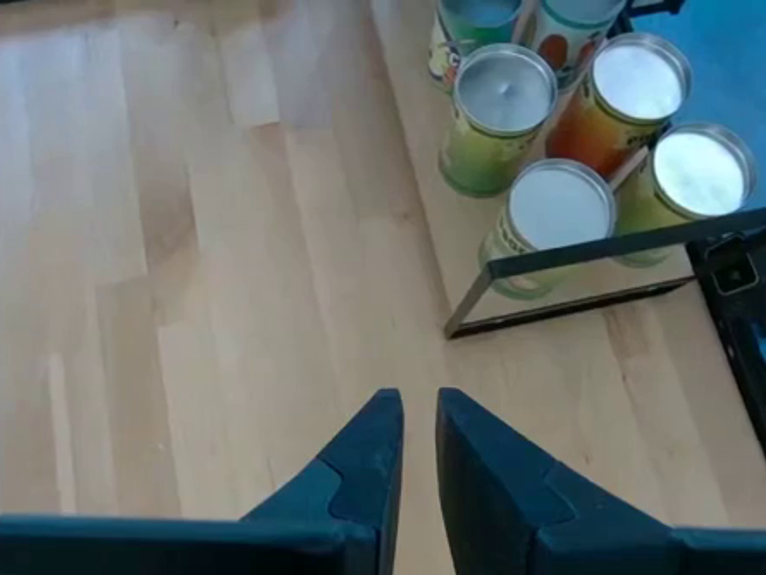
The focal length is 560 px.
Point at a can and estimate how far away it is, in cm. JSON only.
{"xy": [503, 93], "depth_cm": 37.2}
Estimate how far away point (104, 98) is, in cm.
52.7
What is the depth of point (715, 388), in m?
0.466
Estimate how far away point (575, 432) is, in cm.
45.5
